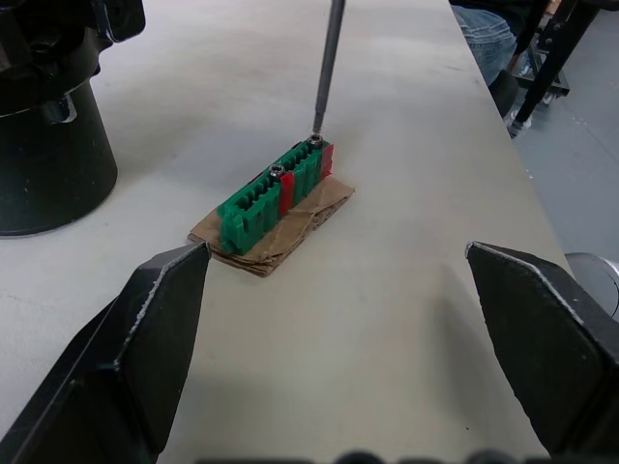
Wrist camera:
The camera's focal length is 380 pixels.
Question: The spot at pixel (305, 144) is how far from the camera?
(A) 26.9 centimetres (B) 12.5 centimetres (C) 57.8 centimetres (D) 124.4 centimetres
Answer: B

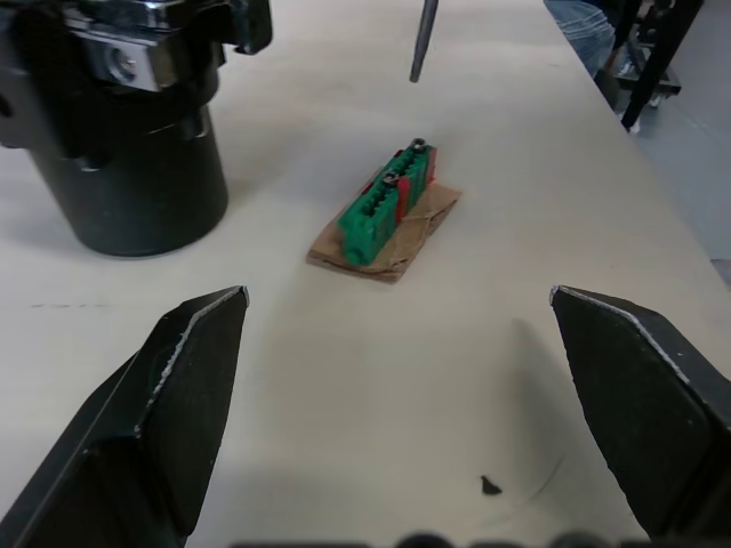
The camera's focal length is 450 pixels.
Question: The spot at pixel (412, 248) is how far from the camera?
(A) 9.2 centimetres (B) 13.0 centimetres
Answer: B

